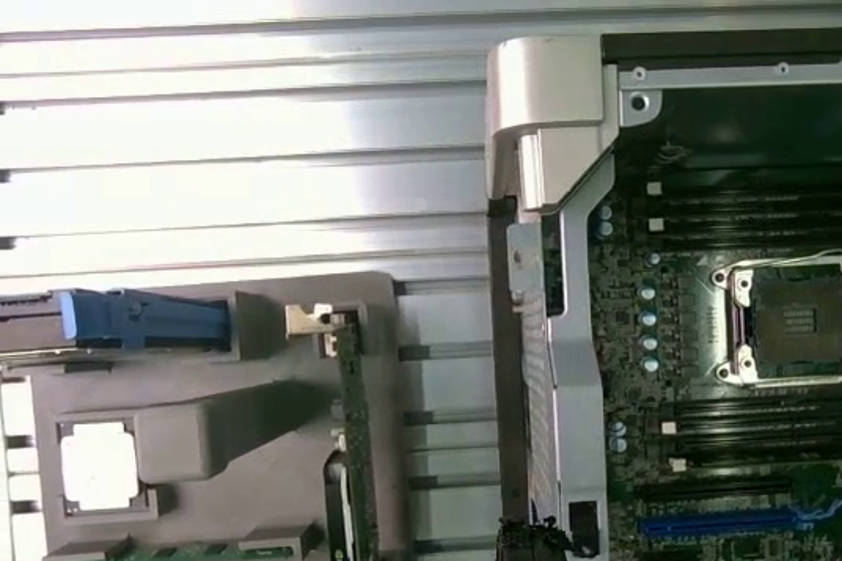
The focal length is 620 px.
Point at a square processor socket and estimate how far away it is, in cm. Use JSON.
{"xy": [797, 310], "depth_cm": 36.2}
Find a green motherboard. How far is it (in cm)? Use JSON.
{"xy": [819, 491], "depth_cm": 36.7}
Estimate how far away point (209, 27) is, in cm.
36.8
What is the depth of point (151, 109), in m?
0.369
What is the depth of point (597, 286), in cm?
36.0
